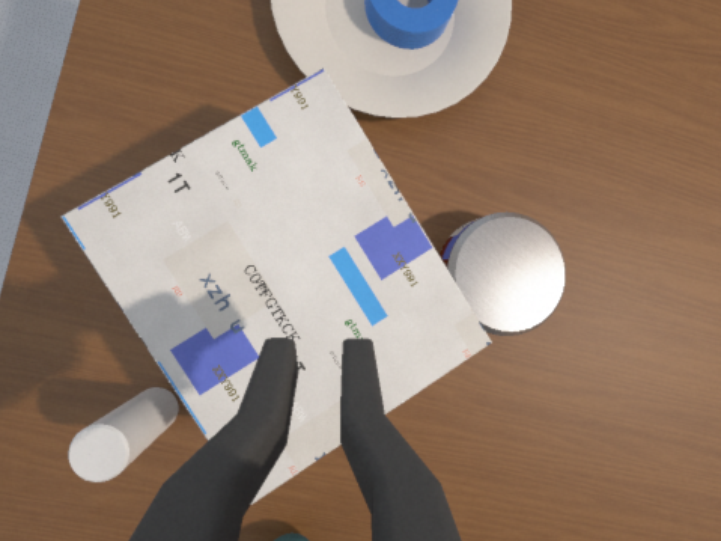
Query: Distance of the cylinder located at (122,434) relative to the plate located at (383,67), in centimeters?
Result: It comes to 28.8 centimeters.
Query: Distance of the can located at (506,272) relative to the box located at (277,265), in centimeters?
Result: It comes to 15.5 centimeters.
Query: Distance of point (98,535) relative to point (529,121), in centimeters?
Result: It comes to 43.5 centimeters.
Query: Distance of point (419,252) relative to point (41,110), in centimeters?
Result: It comes to 137.6 centimeters.
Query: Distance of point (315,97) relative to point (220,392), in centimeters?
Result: It comes to 14.6 centimeters.
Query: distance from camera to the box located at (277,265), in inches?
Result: 6.7 inches or so.
